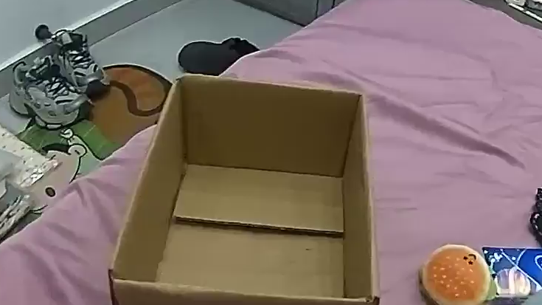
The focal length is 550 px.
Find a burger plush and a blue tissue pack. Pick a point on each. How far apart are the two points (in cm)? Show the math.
Burger plush: pixel (454, 278), depth ≈ 39.7 cm
Blue tissue pack: pixel (520, 271), depth ≈ 41.2 cm
Gap across the image ≈ 6.0 cm
Depth gap = 41.2 - 39.7 = 1.5 cm
Distance = √(gap across the image² + depth gap²) = √(6.0² + 1.5²) = 6.2 cm
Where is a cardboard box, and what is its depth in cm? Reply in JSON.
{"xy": [245, 248], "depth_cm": 43.6}
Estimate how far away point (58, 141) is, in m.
1.160
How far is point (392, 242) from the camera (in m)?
0.456
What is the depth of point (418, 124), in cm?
55.5
